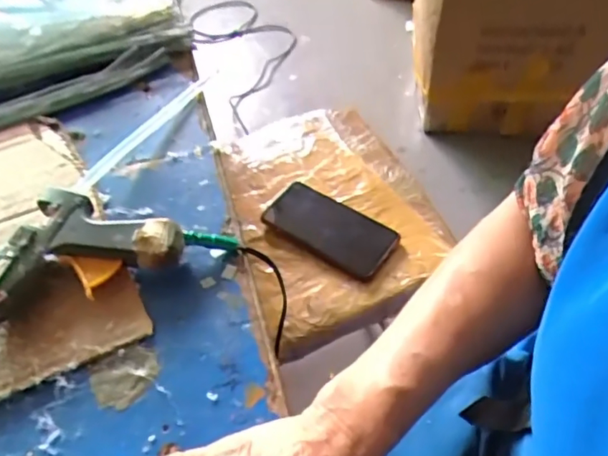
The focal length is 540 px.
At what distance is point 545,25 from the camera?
3.794 ft

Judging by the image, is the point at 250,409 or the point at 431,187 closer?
the point at 250,409

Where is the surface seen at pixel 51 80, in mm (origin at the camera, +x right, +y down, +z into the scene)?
(-248, -145, 544)

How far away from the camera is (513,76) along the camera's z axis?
1.29 m

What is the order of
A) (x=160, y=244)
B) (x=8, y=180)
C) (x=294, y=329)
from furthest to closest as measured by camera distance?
(x=294, y=329), (x=8, y=180), (x=160, y=244)

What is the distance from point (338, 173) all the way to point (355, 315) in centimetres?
22.2

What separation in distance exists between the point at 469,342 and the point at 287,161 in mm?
495

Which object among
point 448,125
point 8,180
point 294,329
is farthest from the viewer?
point 448,125

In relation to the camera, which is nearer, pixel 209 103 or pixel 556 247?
pixel 556 247

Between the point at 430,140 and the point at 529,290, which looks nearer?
the point at 529,290

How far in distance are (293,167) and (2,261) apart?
0.46 m

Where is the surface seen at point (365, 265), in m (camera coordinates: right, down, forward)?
(0.074, 0.045, 0.645)

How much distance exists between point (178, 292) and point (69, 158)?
17.5 cm

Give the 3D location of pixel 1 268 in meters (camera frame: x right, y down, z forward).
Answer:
(-0.199, 0.027, 0.366)

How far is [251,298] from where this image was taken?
0.38 metres

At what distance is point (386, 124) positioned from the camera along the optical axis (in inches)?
59.62

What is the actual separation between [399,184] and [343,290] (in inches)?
7.15

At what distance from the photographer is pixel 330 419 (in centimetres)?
29.5

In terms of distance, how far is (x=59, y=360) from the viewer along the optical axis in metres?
0.35

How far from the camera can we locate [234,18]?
198.7 cm

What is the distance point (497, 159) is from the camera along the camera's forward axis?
4.948ft

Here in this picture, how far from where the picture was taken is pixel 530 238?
1.117 ft

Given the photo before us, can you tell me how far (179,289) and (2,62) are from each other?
322 mm
